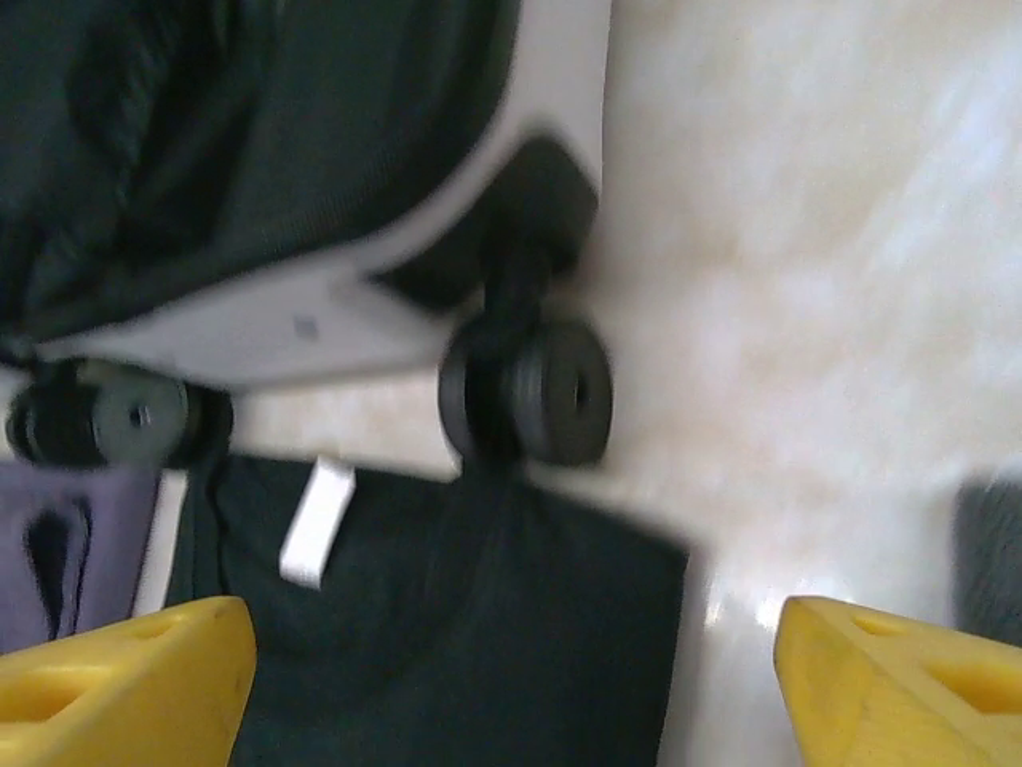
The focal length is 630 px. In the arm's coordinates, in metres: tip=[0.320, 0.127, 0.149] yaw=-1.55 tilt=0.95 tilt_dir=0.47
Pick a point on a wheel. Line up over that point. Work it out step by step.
Wheel: pixel (559, 382)
Going straight down, the gripper lands at: (730, 631)
Error right in the image ≈ -0.034 m
Error up in the image ≈ 0.077 m
Image right, in the arm's axes = (cos(yaw), sin(yaw)) = (cos(-1.55), sin(-1.55)) = (0.021, -1.000)
Image up, in the arm's axes = (-sin(yaw), cos(yaw)) = (1.000, 0.021)
Move = error right × image right + error up × image up = -0.034 × (0.021, -1.000) + 0.077 × (1.000, 0.021) = (0.076, 0.036) m
New position = tip + move = (0.320, 0.127) + (0.076, 0.036) = (0.396, 0.163) m
Length of the move = √(0.076² + 0.036²) = 0.084 m
Lined up to begin with (within 0.02 m)? 0.084 ≥ 0.02, so no
